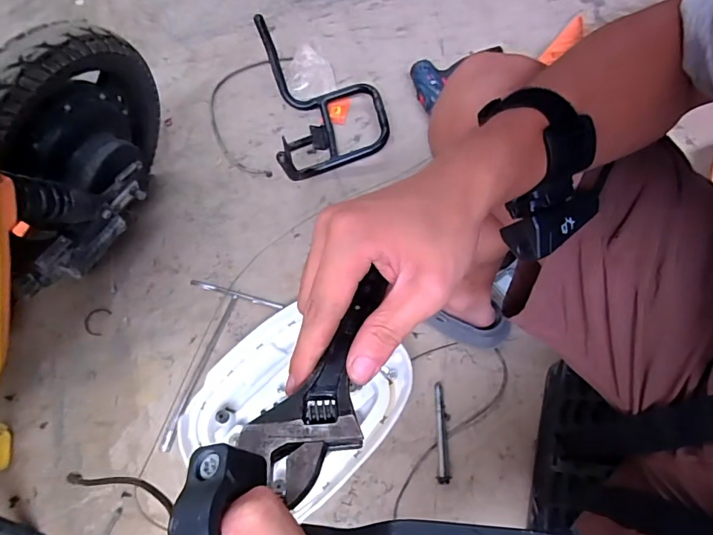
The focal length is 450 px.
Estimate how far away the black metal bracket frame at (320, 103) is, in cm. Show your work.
Edges: (262, 16), (289, 178)
Physical size parallel to the image plane ≈ 30.8 cm
Apparent size = √((289 - 262)² + (178 - 16)²) = 164 px
Depth = focal length · physical size / apparent size = 450 · 30.8 / 164 = 84.5 cm
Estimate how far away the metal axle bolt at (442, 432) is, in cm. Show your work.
Edges: (440, 382), (444, 484)
Physical size parallel to the image plane ≈ 15.7 cm
Apparent size = √((444 - 440)² + (484 - 382)²) = 102 px
Depth = focal length · physical size / apparent size = 450 · 15.7 / 102 = 69.3 cm
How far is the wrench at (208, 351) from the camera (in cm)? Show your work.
Edges: (200, 280), (168, 451)
Physical size parallel to the image plane ≈ 28.9 cm
Apparent size = √((200 - 168)² + (451 - 280)²) = 174 px
Depth = focal length · physical size / apparent size = 450 · 28.9 / 174 = 74.7 cm
